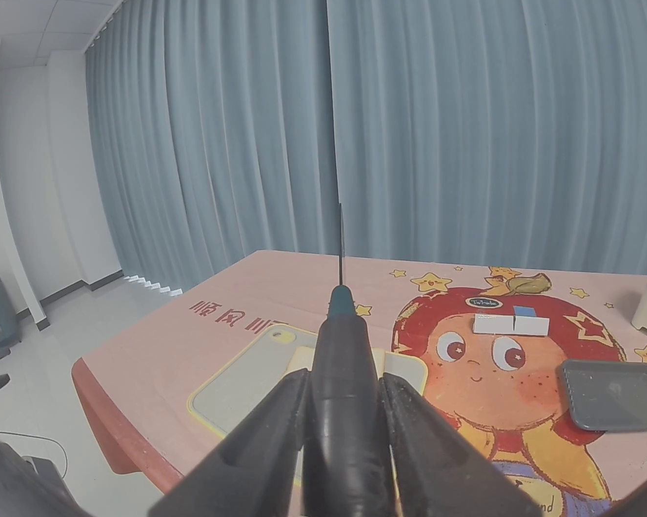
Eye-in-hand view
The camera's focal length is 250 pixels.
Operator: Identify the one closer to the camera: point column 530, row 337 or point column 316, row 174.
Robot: Point column 530, row 337.
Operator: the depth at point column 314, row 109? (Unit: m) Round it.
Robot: 1.00 m.
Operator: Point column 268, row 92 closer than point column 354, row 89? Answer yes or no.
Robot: No.
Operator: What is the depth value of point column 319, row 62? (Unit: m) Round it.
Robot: 0.92 m.
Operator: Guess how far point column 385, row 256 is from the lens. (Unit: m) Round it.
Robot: 1.14 m.
